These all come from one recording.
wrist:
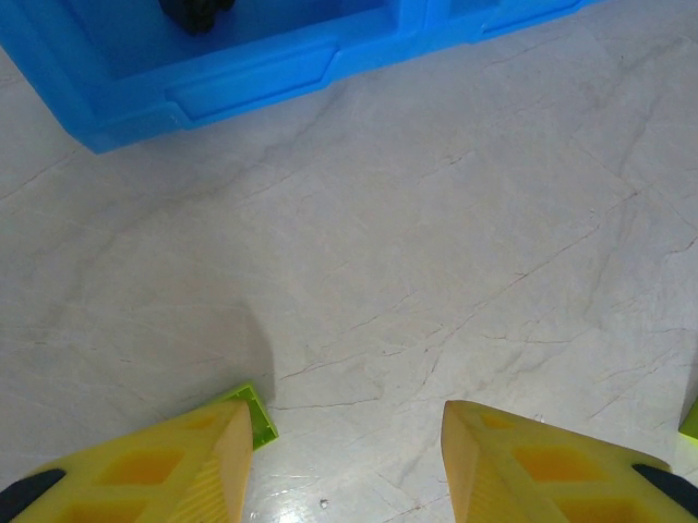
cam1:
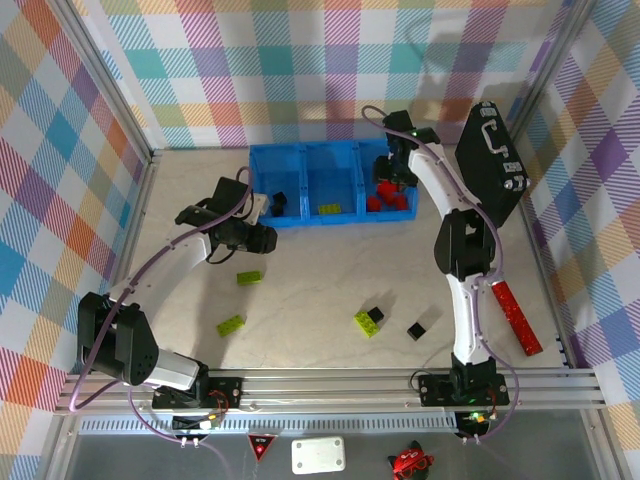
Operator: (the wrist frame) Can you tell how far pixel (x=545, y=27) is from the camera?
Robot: I'd estimate 26.4 centimetres.
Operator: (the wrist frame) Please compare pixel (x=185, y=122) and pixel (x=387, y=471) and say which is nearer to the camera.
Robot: The nearer one is pixel (x=185, y=122).
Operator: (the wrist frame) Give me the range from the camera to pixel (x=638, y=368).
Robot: 27.2 centimetres.
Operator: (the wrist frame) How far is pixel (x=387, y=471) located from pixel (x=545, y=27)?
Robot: Roughly 28.3 centimetres in a straight line.
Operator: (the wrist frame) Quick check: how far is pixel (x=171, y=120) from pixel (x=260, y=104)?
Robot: roughly 4.3 centimetres
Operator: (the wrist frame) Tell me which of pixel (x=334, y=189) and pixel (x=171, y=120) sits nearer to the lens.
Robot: Closer: pixel (x=171, y=120)
